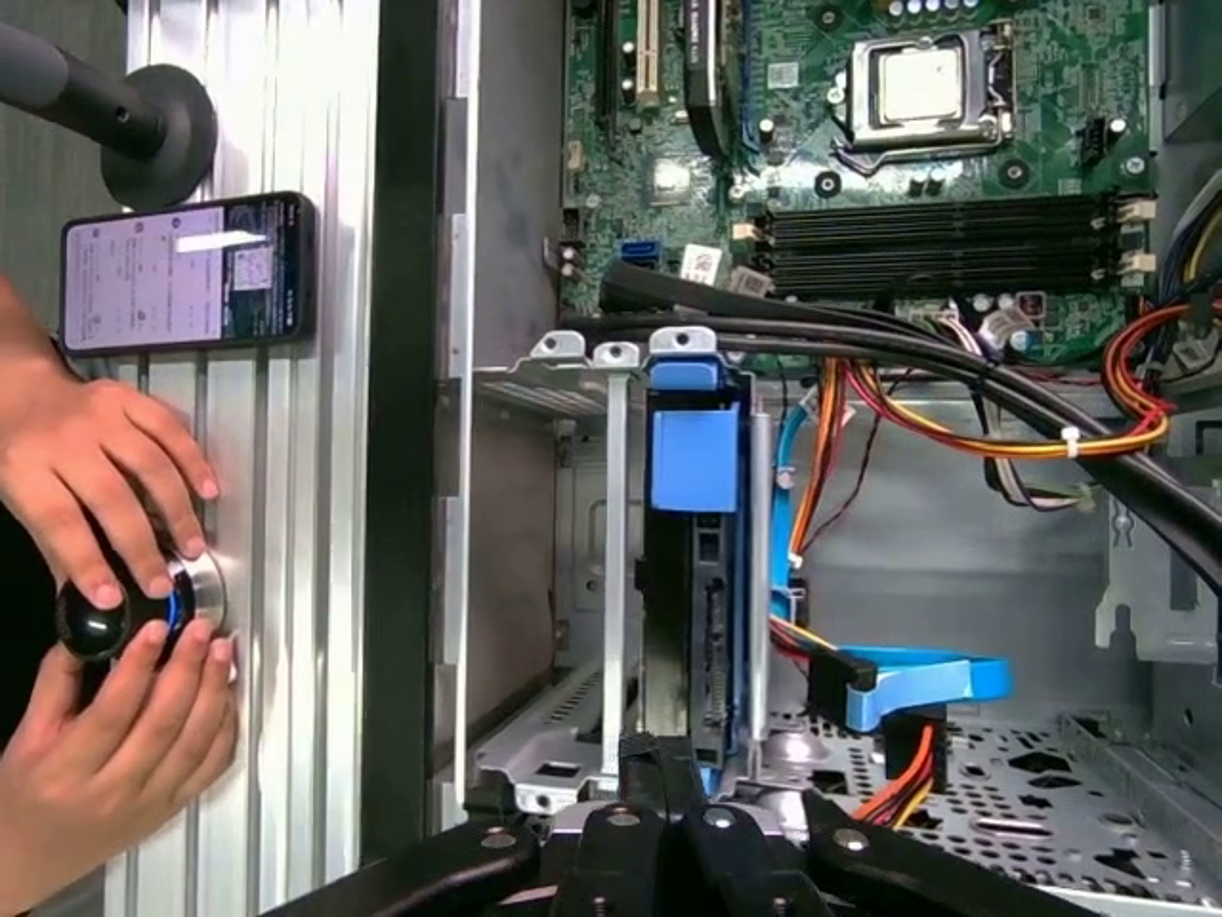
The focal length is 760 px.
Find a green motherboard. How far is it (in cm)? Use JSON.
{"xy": [642, 186], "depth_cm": 34.9}
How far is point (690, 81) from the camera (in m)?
0.276
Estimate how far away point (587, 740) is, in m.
0.238
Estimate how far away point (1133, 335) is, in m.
0.276
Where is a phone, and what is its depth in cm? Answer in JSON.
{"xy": [210, 276], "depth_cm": 40.7}
